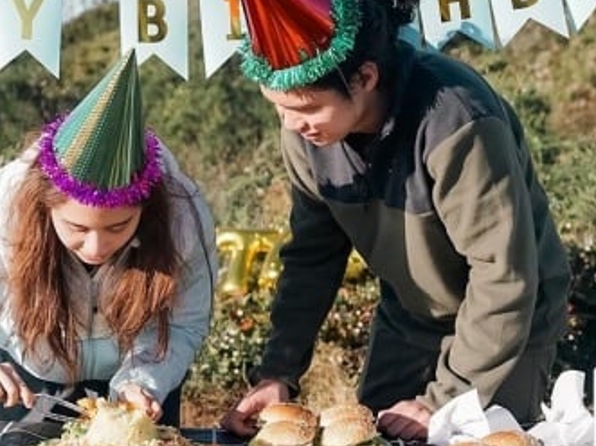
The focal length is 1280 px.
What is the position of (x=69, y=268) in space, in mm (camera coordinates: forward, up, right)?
(2736, -99, -492)

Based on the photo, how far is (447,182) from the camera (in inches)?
103

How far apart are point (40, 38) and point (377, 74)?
1.27 m

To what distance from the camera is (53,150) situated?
2.58 m

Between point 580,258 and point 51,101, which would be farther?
point 51,101

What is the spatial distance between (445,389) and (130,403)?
67cm

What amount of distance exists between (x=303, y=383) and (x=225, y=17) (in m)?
2.39

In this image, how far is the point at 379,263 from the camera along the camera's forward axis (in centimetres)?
296

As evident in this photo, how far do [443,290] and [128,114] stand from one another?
83 cm

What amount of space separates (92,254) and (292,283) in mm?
691

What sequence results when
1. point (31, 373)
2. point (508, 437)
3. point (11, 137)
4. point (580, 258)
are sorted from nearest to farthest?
point (508, 437) < point (31, 373) < point (580, 258) < point (11, 137)

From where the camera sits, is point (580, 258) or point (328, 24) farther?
point (580, 258)

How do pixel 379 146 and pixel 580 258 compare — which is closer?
pixel 379 146

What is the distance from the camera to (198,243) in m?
2.84

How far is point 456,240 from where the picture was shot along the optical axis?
266 centimetres

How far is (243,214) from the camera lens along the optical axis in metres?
7.05

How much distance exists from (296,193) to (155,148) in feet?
1.69

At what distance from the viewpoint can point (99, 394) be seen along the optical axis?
291cm

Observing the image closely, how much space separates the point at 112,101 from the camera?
2.51 metres

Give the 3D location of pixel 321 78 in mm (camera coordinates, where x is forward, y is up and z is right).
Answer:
(2521, 284, 45)

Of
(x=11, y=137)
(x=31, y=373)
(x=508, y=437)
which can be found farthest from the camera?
(x=11, y=137)

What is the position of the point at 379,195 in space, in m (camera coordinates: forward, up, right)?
(2.81, 0.06, 0.18)

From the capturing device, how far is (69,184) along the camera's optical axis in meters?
2.51
